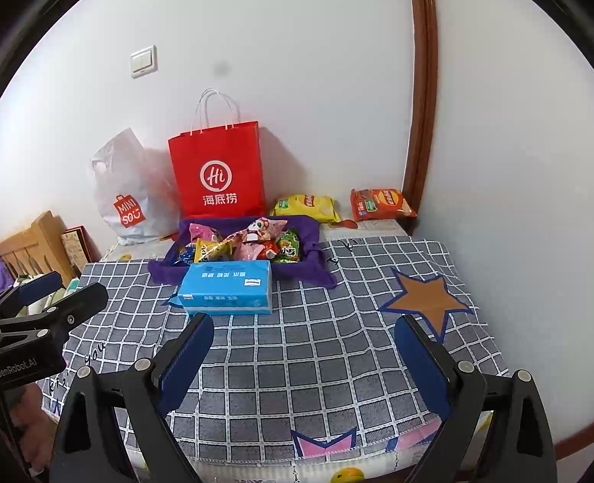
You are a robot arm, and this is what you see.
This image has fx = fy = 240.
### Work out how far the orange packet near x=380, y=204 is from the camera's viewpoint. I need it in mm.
664 millimetres

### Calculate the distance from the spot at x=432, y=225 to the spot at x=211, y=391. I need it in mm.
706 millimetres

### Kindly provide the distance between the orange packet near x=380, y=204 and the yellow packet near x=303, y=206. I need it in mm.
229 millimetres

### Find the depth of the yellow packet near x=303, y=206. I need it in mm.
647 millimetres

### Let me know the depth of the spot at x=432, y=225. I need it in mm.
641 millimetres

